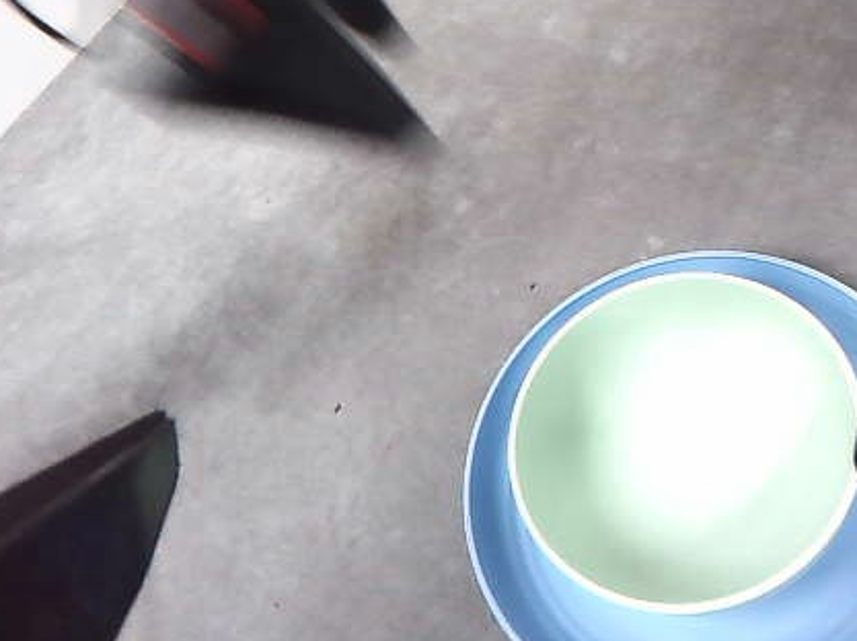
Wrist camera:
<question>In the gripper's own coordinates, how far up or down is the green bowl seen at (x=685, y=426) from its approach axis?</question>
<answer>165 millimeters down</answer>
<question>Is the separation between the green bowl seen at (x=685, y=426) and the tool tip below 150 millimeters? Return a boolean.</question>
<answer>false</answer>
